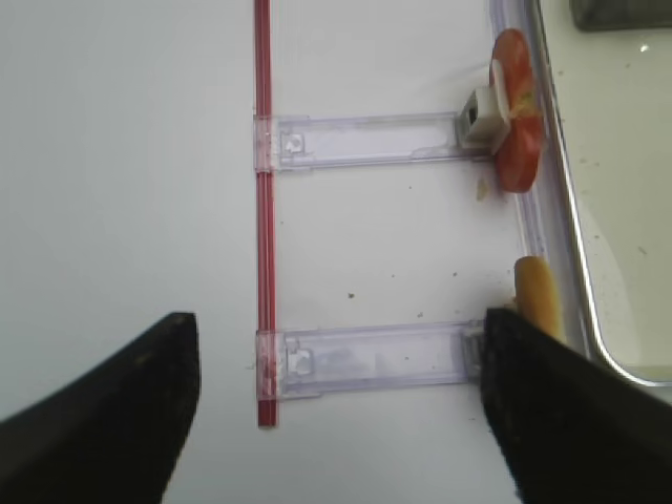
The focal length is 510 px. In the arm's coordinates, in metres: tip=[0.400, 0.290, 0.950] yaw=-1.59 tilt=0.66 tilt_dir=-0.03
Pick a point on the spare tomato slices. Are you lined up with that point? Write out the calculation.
Spare tomato slices: at (517, 130)
Spot straight below the gripper: (334, 364)
Error right in the image ~ 0.100 m
Error up in the image ~ 0.120 m
Image right, in the arm's axes = (cos(yaw), sin(yaw)) = (cos(-1.59), sin(-1.59)) = (-0.019, -1.000)
Image up, in the arm's axes = (-sin(yaw), cos(yaw)) = (1.000, -0.019)
Move = error right * image right + error up * image up = 0.100 * (-0.019, -1.000) + 0.120 * (1.000, -0.019) = (0.118, -0.102) m
Target = tip + move = (0.400, 0.290) + (0.118, -0.102) = (0.518, 0.188) m
Distance to move = sqrt(0.118**2 + (-0.102)**2) = 0.156 m
Lined up (within 0.02 m)? 0.156 >= 0.02, so no
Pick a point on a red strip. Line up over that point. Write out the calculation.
Red strip: at (264, 201)
Spot straight below the gripper: (334, 364)
Error right in the image ~ -0.044 m
Error up in the image ~ 0.101 m
Image right, in the arm's axes = (cos(yaw), sin(yaw)) = (cos(-1.59), sin(-1.59)) = (-0.019, -1.000)
Image up, in the arm's axes = (-sin(yaw), cos(yaw)) = (1.000, -0.019)
Move = error right * image right + error up * image up = -0.044 * (-0.019, -1.000) + 0.101 * (1.000, -0.019) = (0.102, 0.042) m
Target = tip + move = (0.400, 0.290) + (0.102, 0.042) = (0.502, 0.332) m
Distance to move = sqrt(0.102**2 + 0.042**2) = 0.110 m
Lined up before the move (within 0.02 m)? 0.110 >= 0.02, so no
